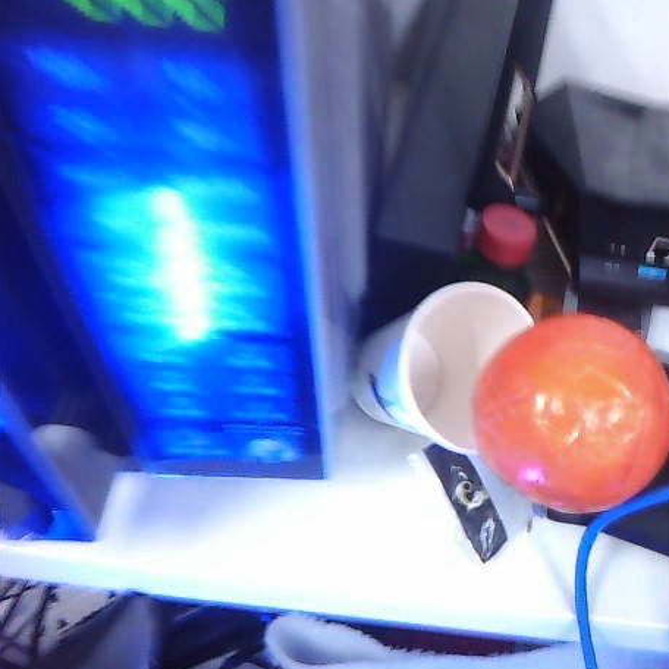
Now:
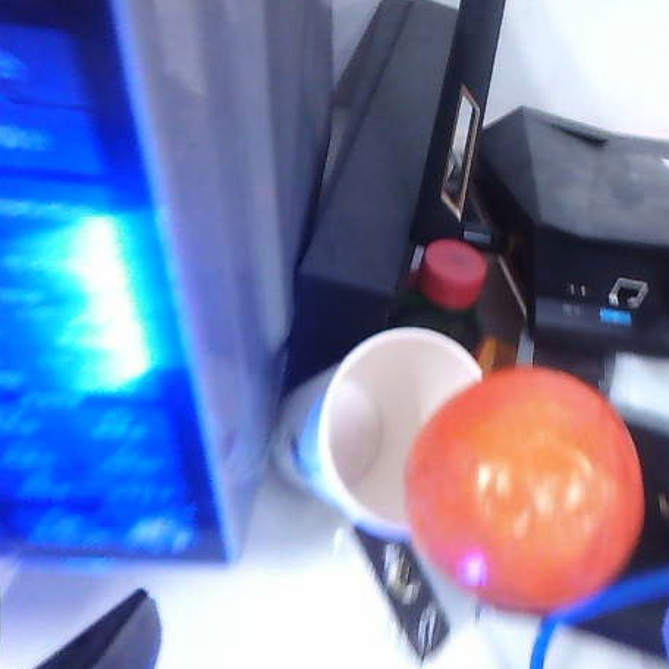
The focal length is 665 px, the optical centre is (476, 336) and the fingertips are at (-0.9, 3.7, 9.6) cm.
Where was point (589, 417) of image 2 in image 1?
[628, 355]
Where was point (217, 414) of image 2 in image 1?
[327, 352]
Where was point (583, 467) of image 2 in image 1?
[623, 394]
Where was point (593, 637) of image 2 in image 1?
[629, 547]
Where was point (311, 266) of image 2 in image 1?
[384, 229]
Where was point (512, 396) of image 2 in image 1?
[562, 338]
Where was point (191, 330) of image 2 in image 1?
[316, 281]
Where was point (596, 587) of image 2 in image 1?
[634, 491]
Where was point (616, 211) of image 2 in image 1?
[654, 178]
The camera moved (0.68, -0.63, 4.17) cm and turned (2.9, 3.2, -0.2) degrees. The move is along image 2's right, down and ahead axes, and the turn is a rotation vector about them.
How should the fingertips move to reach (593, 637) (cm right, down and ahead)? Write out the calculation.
Same point in image 1: (629, 547)
Lens distortion: small
With the camera's turn undone = (629, 547) rotated by (-2.9, -3.2, 0.2) degrees = (592, 583)
Parallax in y = 583 - 637 = -54 px
Pixels from centre = 583 - 336 = 247 px
Depth = (focal length * move down - pixels from centre * move ahead) / parallax = (665 * (-0.63) - 247 * 4.17) / (-54) = (-418.95 - 1029.99) / (-54) = -1448.94 / (-54) = 26.8 cm
Right of the camera = (x - centre x) * depth / focal length = (593 - 476) * 26.8 / 665 = 4.7 cm
Down from the camera = (y - centre y) * depth / focal length = (637 - 336) * 26.8 / 665 = 12.1 cm
From the fingertips = (right, down, depth) - fingertips = (4.7, 12.1, 26.8) - (-0.9, 3.7, 9.6) = (5.6, 8.4, 17.2) cm
Is that point where the fingertips would close? no
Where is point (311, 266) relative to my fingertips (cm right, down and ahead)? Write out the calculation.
Same point in image 1: (384, 229)
Lens distortion: small
With the camera's turn undone = (384, 229) rotated by (-2.9, -3.2, 0.2) degrees = (347, 262)
Parallax in x = 347 - 311 = 36 px
Pixels from centre = 347 - 476 = -129 px
Depth = (focal length * move right - pixels from centre * move ahead) / parallax = (665 * 0.68 - (-129) * 4.17) / 36 = (452.2 - (-537.93)) / 36 = 990.13 / 36 = 27.5 cm
Right of the camera = (x - centre x) * depth / focal length = (311 - 476) * 27.5 / 665 = -6.8 cm
Down from the camera = (y - centre y) * depth / focal length = (266 - 336) * 27.5 / 665 = -2.9 cm
From the fingertips = (right, down, depth) - fingertips = (-6.8, -2.9, 27.5) - (-0.9, 3.7, 9.6) = (-5.9, -6.6, 17.9) cm
Is that point where the fingertips would close? no
